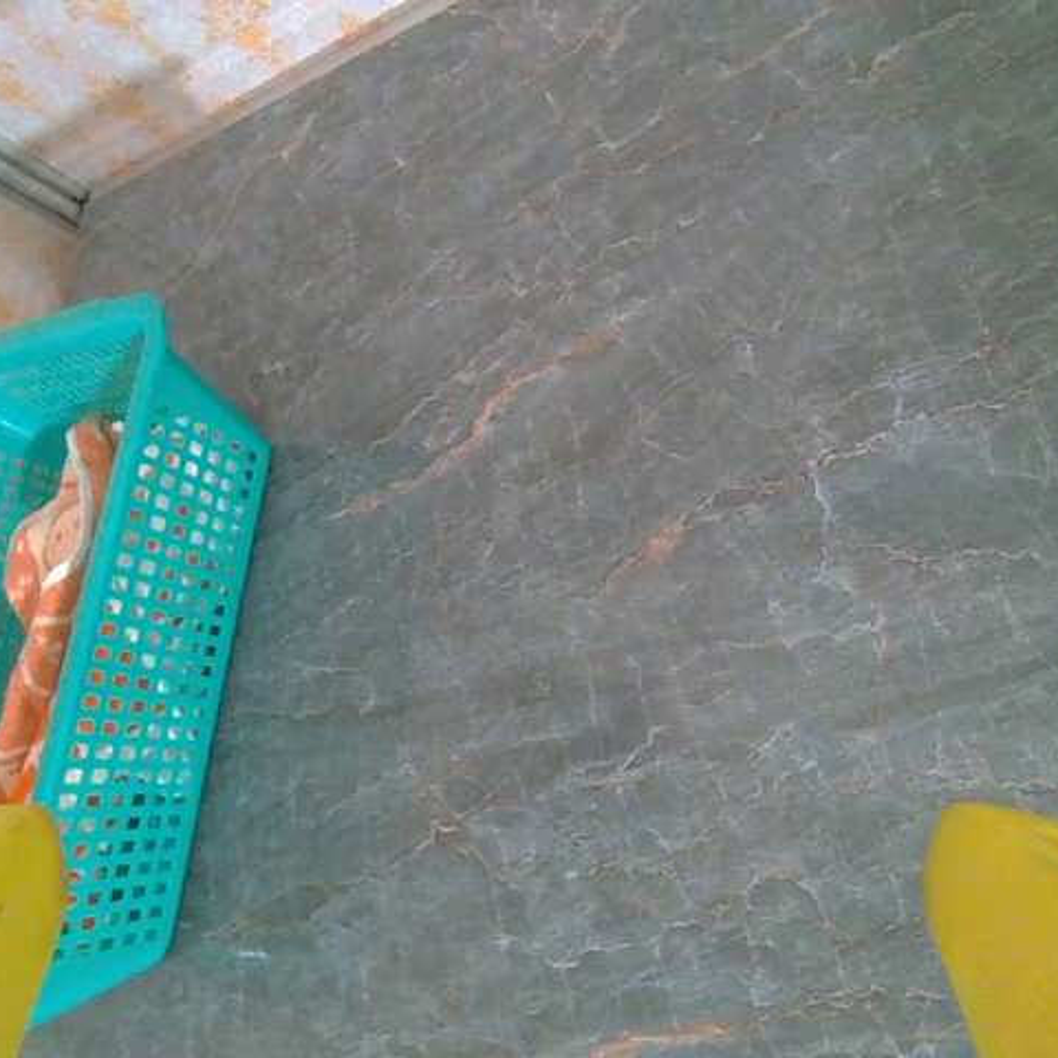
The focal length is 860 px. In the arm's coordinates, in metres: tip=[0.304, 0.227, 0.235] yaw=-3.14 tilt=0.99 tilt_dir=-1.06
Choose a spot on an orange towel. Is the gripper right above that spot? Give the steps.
Orange towel: pixel (49, 552)
Going straight down, the gripper lands at: (920, 846)
Error right in the image ≈ -0.380 m
Error up in the image ≈ 0.144 m
Image right, in the arm's axes = (cos(yaw), sin(yaw)) = (cos(-3.14), sin(-3.14)) = (-1.000, -0.002)
Image up, in the arm's axes = (-sin(yaw), cos(yaw)) = (0.002, -1.000)
Move = error right × image right + error up × image up = -0.380 × (-1.000, -0.002) + 0.144 × (0.002, -1.000) = (0.380, -0.143) m
New position = tip + move = (0.304, 0.227) + (0.380, -0.143) = (0.684, 0.084) m
Length of the move = √(0.380² + (-0.143)²) = 0.406 m
Lined up (within 0.02 m)? 0.406 ≥ 0.02, so no
